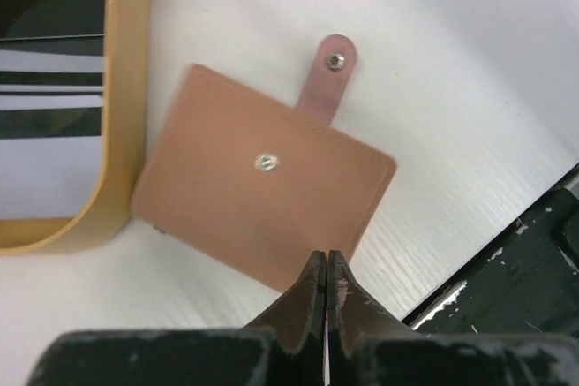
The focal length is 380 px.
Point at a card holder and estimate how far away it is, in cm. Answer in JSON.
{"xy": [262, 185], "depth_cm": 18.4}
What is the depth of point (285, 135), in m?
0.186
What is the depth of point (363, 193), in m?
0.186
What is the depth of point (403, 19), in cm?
21.7
